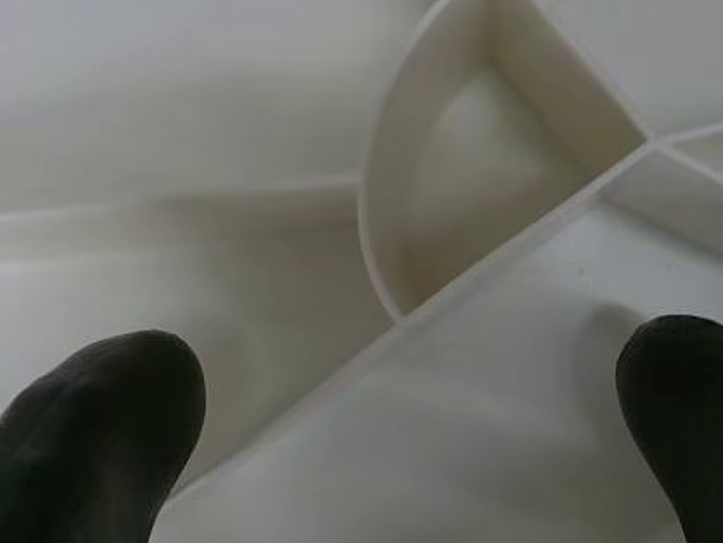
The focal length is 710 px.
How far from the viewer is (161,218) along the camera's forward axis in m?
0.129

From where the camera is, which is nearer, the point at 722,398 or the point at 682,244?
the point at 722,398

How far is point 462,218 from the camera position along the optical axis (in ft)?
0.402

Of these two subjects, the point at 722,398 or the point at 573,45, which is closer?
the point at 722,398

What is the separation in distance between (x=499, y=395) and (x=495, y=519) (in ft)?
0.067

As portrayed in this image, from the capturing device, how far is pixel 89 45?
0.147 meters

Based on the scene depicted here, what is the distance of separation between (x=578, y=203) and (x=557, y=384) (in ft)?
0.096

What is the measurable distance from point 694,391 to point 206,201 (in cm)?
8.6

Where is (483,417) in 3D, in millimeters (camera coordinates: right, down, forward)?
(20, 24, 115)

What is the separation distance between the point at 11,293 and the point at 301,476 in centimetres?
6.8

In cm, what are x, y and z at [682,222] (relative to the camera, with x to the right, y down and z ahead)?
(5.0, -0.8, 11.1)

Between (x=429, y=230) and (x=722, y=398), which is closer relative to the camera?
(x=722, y=398)

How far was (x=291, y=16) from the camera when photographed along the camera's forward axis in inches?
5.38

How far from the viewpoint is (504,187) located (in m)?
0.124

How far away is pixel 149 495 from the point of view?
80 millimetres

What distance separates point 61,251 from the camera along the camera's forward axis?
13.3cm

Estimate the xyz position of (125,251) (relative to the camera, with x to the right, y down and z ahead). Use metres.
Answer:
(-0.044, -0.004, 0.129)

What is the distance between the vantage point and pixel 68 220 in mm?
134

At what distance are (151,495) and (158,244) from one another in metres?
0.057

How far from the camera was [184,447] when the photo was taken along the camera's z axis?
9.5 cm
